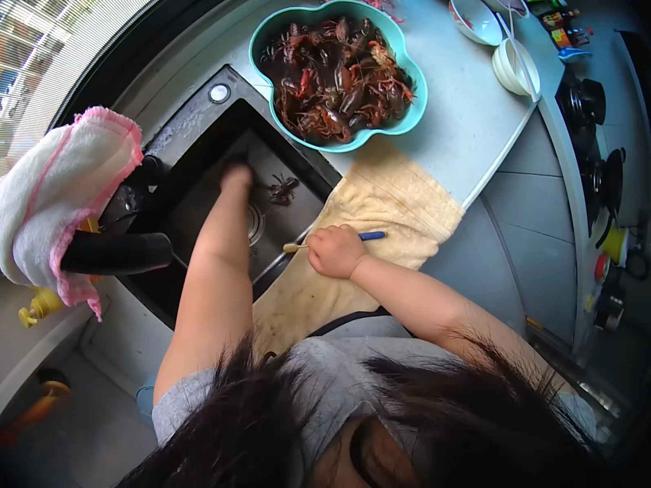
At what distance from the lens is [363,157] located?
1.337ft

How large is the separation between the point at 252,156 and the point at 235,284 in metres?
0.39

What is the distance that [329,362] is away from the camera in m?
0.23

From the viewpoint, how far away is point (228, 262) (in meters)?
0.31

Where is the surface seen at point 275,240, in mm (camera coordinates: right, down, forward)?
(-147, -11, 735)

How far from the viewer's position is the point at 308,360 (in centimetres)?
23.9

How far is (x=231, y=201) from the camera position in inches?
15.50

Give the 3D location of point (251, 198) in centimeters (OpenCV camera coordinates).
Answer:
(-18.1, -11.1, 59.4)

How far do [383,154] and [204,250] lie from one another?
0.33 meters

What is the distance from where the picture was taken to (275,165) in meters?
0.58

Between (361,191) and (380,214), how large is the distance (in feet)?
0.17

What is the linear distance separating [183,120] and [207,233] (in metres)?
0.21

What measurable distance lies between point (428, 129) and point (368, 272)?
0.29m

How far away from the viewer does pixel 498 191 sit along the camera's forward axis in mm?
1259

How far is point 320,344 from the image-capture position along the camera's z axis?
25.9 cm

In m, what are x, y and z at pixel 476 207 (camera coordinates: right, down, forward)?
(0.991, -0.224, 1.417)

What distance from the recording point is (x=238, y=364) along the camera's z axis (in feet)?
0.44

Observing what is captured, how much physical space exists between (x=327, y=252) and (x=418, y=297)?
16.0 centimetres
